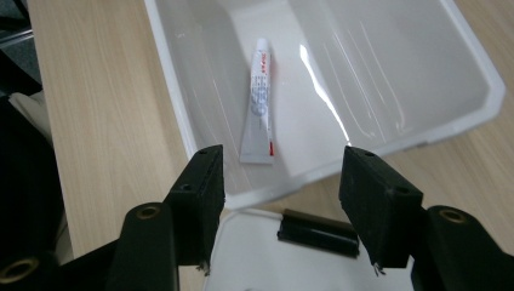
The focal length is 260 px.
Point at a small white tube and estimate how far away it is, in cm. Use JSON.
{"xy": [260, 103], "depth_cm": 27.5}
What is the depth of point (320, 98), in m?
0.285
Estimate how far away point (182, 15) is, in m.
0.282
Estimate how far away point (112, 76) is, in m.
0.315
